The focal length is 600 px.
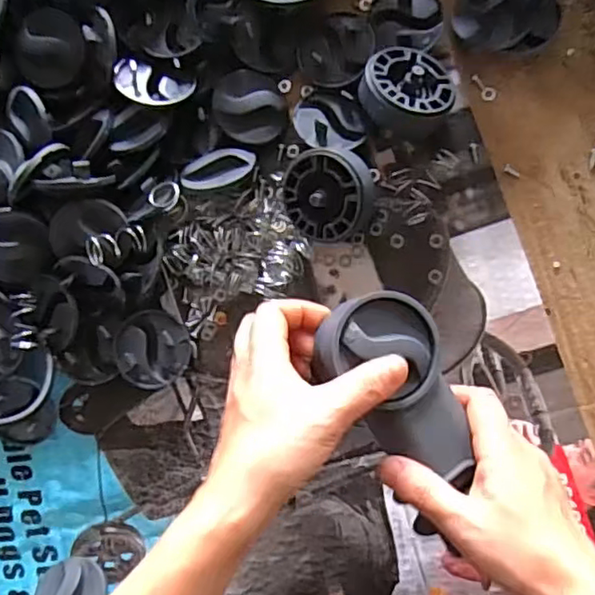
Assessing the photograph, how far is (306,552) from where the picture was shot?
447 millimetres

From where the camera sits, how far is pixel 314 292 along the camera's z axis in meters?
0.46

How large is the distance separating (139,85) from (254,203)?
119 mm

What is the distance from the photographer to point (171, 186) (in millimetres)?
445

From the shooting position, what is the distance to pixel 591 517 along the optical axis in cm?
41.7

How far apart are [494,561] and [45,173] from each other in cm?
38.0

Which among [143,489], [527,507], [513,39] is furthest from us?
[143,489]

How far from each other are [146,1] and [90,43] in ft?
0.17

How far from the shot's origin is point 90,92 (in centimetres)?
45.5

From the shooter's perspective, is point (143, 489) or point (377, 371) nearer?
point (377, 371)

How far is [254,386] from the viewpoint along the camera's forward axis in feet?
1.08

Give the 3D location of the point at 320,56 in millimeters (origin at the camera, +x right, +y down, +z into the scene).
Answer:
(17, -180, 451)

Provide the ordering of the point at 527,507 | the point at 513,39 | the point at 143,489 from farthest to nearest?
1. the point at 143,489
2. the point at 513,39
3. the point at 527,507

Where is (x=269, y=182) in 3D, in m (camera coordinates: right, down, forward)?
(-0.022, -0.088, 0.463)

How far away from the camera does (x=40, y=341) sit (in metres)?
0.45

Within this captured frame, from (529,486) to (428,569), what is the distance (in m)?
0.14

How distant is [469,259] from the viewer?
0.44 meters

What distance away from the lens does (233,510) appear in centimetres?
29.8

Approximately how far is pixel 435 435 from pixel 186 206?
9.67 inches

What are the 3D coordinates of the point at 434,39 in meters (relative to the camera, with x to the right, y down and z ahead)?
(0.100, -0.188, 0.441)

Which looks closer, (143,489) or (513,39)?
(513,39)

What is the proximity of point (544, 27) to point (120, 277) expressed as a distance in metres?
0.35

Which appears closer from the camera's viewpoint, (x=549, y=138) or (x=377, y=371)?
(x=377, y=371)
